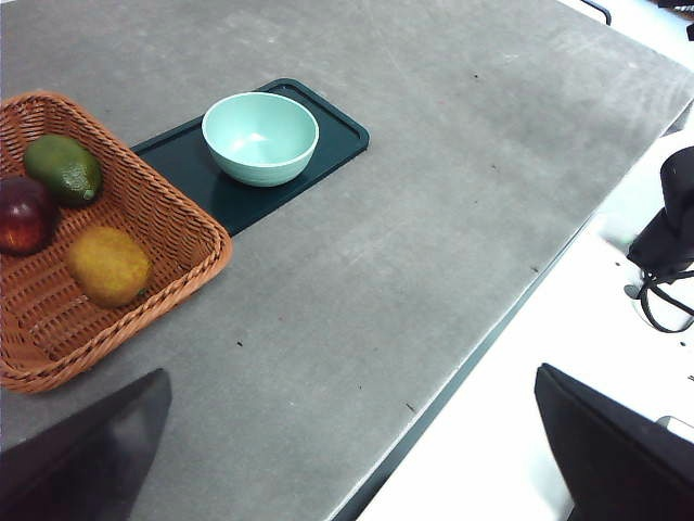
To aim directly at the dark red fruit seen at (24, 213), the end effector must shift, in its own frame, down.
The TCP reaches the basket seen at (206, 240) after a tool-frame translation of 13.0 centimetres left, 6.2 centimetres down and 30.0 centimetres forward.
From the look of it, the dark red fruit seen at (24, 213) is 41.2 centimetres from the camera.
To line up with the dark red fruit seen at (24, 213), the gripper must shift left.
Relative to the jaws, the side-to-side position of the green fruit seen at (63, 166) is 26.4 centimetres left.
